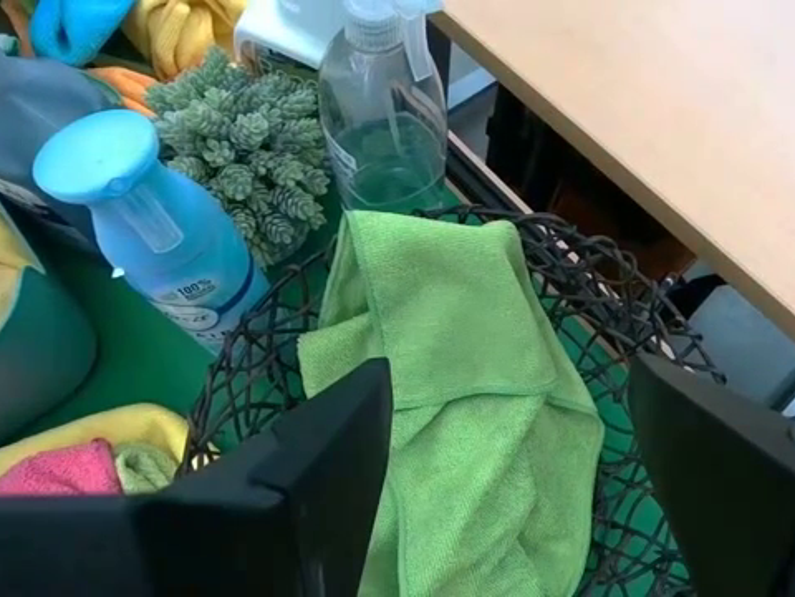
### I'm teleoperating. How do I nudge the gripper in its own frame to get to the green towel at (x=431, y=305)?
1.1 inches to the left, 2.6 inches down, 8.3 inches forward

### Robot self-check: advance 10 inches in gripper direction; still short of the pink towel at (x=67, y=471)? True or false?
False

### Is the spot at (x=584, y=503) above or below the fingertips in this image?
Below

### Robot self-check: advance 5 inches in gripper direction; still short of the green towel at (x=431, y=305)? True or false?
True

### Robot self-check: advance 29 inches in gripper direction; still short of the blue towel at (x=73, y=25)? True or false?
False

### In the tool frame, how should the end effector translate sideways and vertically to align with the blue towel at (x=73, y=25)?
11.3 inches to the left, 4.1 inches up

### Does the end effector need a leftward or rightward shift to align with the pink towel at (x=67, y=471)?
Left

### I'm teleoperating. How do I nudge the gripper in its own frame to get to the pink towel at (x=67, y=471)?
9.7 inches to the left, 6.1 inches down, 6.6 inches forward

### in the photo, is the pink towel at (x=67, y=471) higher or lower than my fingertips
Lower

